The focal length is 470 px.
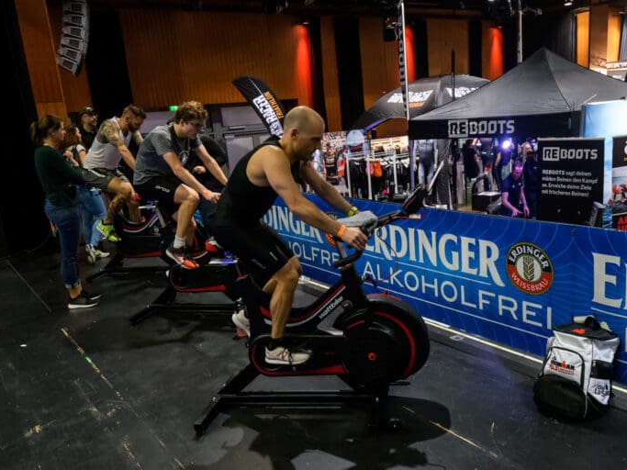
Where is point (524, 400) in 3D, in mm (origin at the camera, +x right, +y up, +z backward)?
(1200, -942, -2685)

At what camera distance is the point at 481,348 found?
3.31 m

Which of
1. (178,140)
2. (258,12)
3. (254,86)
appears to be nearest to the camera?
(178,140)

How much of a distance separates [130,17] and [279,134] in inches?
263

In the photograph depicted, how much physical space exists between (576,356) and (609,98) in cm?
448

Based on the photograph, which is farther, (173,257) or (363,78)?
(363,78)

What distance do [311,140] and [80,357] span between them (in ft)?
8.75

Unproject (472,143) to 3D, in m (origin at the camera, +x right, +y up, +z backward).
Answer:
(3.05, 1.75, -9.04)

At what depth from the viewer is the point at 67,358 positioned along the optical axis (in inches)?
144

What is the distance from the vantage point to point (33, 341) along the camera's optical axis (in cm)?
401

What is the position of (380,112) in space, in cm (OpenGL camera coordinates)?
(142, 260, -995)

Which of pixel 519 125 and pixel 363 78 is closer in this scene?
pixel 519 125

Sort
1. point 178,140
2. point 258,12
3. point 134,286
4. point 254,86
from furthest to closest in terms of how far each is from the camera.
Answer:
point 258,12
point 254,86
point 134,286
point 178,140

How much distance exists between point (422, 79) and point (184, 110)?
7.47 meters

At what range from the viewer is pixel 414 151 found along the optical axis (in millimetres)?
9144

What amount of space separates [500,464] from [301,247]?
3.14 meters

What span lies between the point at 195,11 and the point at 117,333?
11.2m

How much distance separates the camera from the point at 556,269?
2879 mm

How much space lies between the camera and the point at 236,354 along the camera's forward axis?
11.6 feet

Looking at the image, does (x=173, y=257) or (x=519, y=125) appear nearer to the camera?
(x=173, y=257)

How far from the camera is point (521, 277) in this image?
3080mm

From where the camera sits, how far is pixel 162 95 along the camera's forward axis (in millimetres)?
12418

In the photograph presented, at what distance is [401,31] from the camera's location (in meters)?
6.24
